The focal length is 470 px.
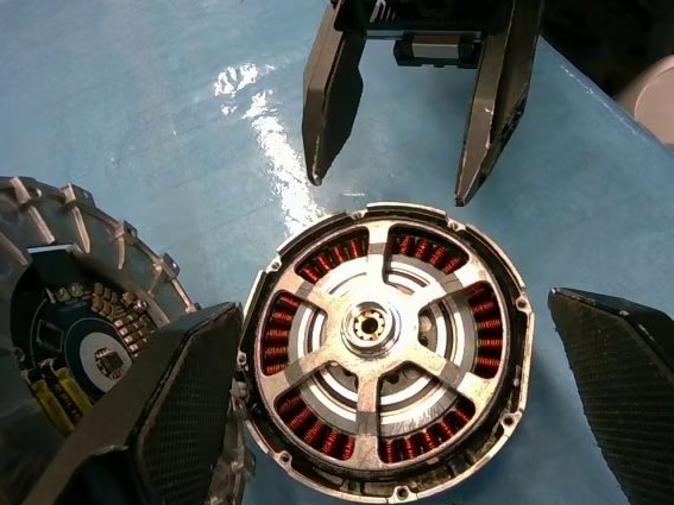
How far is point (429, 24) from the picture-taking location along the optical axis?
173mm

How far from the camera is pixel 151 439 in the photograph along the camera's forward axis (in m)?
0.064

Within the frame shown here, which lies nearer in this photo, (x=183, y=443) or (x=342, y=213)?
(x=183, y=443)

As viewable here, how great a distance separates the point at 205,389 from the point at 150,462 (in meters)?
0.020

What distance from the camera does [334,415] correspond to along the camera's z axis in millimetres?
139

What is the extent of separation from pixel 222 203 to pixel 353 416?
13.2 cm

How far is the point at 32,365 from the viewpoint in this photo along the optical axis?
0.280ft

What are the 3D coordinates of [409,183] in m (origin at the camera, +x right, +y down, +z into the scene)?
(0.034, -0.031, 0.212)

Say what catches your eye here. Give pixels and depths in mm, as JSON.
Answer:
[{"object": "spoked rotor", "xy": [380, 329], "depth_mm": 144}]

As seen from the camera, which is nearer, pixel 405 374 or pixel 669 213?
pixel 405 374

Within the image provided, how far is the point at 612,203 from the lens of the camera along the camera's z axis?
0.187 metres

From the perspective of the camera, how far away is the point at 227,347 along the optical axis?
0.316 ft

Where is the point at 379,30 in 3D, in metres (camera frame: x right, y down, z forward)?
(0.017, -0.085, 0.178)

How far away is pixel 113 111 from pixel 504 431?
278mm

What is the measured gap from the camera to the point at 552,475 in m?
0.145

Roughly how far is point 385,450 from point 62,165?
0.246 metres

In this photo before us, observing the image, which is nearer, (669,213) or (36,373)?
(36,373)

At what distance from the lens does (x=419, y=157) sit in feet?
0.716
